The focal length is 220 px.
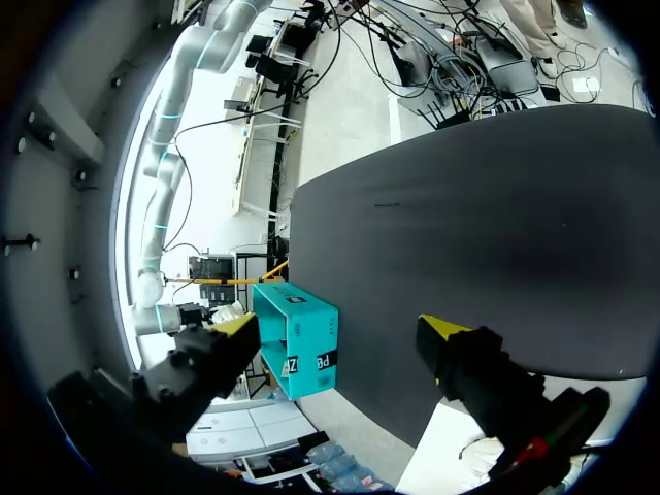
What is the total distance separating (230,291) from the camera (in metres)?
2.707

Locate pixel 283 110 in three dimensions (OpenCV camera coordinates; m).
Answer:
(-0.939, -2.382, 3.331)

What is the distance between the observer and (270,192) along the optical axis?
134.25 inches

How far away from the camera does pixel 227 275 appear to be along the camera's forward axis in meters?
2.672

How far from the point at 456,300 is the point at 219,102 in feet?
13.337

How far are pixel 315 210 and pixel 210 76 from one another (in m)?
3.997

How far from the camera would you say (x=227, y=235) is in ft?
9.795

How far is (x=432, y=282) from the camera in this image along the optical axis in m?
0.357

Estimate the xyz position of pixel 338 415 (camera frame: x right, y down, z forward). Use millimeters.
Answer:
(41, 1910, 1848)

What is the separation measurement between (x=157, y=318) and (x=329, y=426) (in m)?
2.608

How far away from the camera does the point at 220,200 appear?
9.515ft

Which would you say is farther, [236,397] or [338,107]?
[236,397]

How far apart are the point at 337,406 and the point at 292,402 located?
141.9 cm

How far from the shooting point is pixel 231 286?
2.723 metres

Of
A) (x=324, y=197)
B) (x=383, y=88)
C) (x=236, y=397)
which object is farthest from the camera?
(x=236, y=397)

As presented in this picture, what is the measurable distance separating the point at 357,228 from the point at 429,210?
21.0cm

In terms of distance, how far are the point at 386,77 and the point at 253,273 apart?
3.169 metres

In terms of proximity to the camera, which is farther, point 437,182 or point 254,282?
point 254,282

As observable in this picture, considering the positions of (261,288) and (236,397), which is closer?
(261,288)

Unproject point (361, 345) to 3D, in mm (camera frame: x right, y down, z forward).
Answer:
(67, 262, 505)

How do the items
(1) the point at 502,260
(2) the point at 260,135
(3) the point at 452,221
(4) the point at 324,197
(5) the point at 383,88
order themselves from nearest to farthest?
(1) the point at 502,260 → (3) the point at 452,221 → (4) the point at 324,197 → (5) the point at 383,88 → (2) the point at 260,135

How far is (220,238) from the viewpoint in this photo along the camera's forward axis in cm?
292.1

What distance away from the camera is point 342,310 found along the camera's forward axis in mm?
581
